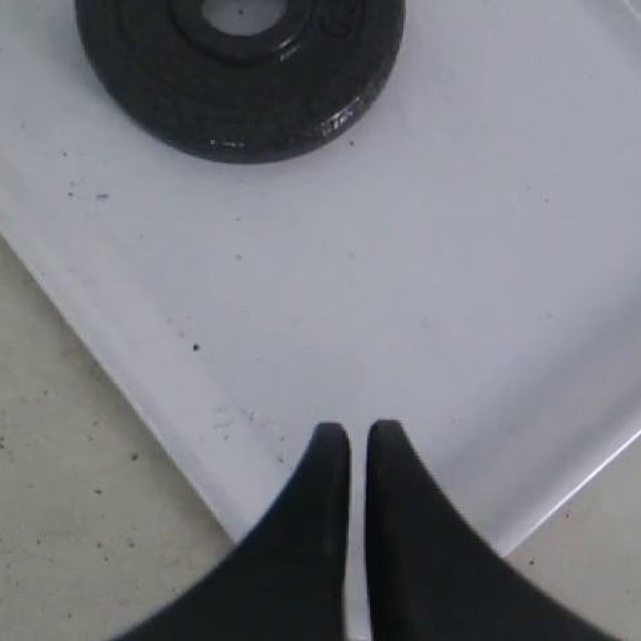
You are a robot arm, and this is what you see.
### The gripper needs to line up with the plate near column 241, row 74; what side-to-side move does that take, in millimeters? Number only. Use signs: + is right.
-33

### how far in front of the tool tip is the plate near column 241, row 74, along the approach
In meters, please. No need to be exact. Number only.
0.09

